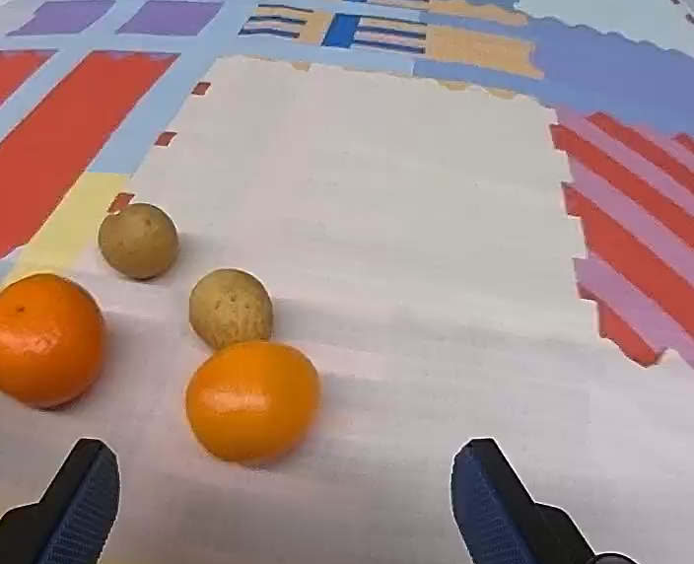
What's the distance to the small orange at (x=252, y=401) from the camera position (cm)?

14.7

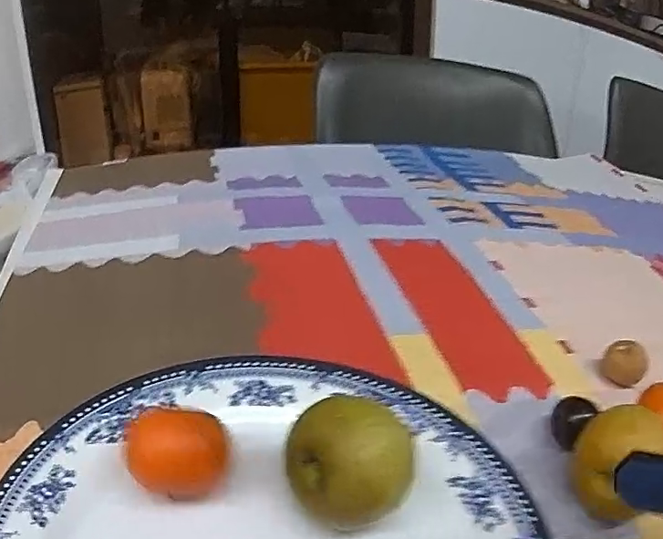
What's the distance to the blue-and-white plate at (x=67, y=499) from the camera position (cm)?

18.2

